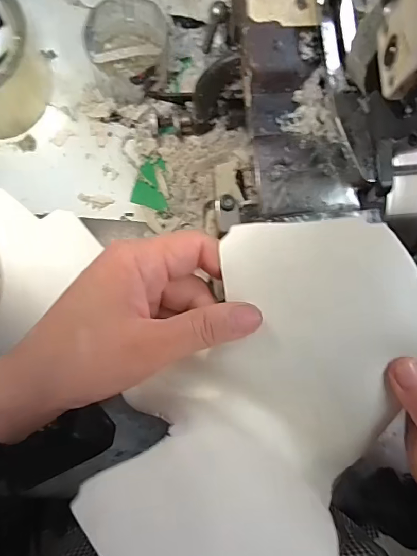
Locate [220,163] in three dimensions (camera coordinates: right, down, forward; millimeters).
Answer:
(10, -100, 378)

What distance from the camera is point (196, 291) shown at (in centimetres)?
21.4

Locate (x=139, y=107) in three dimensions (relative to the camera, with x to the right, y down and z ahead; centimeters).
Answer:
(-6.2, -15.0, 38.6)

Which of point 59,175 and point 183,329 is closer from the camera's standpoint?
point 183,329

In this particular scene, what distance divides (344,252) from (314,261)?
0.014 meters

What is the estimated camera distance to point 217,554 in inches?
6.00

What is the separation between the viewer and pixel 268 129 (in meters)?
0.260

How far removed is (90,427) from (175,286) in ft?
0.328

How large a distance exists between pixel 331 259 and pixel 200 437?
0.107 metres

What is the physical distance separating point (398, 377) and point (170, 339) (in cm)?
11.6

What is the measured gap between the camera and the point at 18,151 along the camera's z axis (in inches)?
15.33

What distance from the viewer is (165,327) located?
0.180 meters

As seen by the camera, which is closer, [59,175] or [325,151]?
[325,151]

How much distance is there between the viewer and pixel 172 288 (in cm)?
21.3

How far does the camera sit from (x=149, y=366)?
0.180 m

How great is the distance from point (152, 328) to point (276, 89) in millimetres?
174

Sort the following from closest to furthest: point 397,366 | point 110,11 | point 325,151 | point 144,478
point 144,478, point 397,366, point 325,151, point 110,11

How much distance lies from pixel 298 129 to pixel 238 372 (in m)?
0.152

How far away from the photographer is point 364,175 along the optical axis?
241 millimetres

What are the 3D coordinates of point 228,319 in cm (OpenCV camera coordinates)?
(0.9, 2.1, 19.1)

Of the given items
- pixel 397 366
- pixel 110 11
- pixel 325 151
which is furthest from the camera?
pixel 110 11

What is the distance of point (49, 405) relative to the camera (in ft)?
0.578

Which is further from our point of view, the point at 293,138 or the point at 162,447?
the point at 293,138
